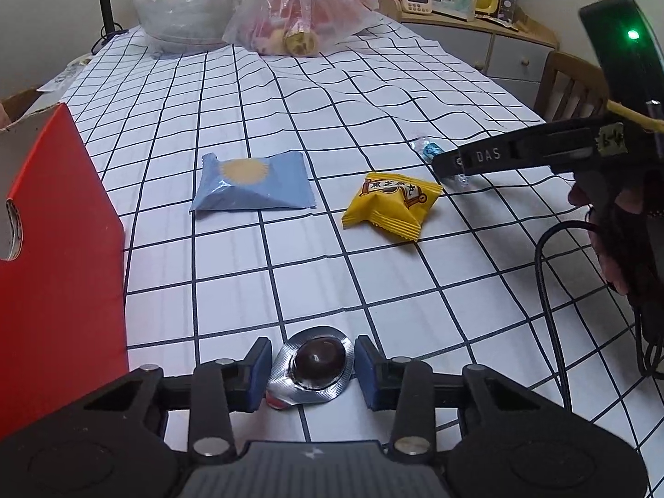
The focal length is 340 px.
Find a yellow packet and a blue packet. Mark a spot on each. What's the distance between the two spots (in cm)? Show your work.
Yellow packet: at (396, 202), depth ≈ 20.3 cm
Blue packet: at (274, 181), depth ≈ 24.0 cm
Gap across the image ≈ 8.1 cm
Depth gap = 24.0 - 20.3 = 3.7 cm
Distance = √(gap across the image² + depth gap²) = √(8.1² + 3.7²) = 8.9 cm
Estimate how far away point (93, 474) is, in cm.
4.4
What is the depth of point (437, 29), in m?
0.630
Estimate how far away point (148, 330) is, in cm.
17.8
